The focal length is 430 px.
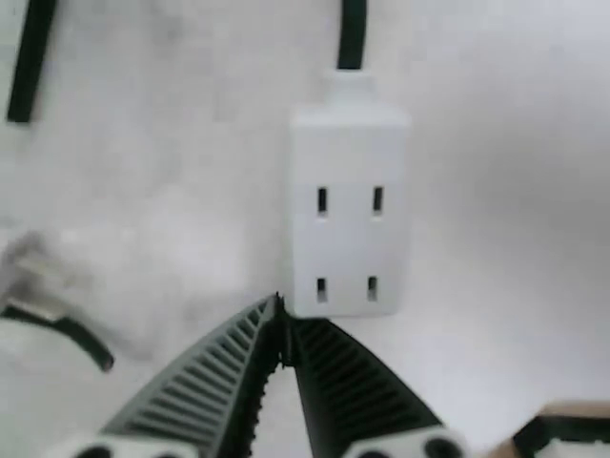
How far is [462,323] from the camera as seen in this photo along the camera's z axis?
0.444ft

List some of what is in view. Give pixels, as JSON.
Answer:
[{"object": "white four-slot outlet block", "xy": [350, 211]}]

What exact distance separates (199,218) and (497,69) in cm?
8.3

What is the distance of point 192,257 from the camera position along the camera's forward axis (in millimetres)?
122

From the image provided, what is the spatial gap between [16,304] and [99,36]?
0.080 m

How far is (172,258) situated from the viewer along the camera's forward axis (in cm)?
12.2

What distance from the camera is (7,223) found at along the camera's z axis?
115 mm

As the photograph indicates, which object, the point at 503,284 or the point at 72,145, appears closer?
the point at 72,145

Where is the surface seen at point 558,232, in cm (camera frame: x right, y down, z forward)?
(7.2, 0.0, 12.3)

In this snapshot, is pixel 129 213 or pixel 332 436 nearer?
pixel 332 436

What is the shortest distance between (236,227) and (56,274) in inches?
2.10

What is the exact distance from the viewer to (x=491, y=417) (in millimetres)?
153

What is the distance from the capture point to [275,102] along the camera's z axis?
105mm

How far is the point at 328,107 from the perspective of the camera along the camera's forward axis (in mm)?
105

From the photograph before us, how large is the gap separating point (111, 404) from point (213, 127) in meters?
0.101

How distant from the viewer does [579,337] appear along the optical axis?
139 mm

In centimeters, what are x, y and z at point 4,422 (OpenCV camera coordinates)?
(-10.4, 6.6, 14.7)

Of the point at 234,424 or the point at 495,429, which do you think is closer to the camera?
the point at 234,424
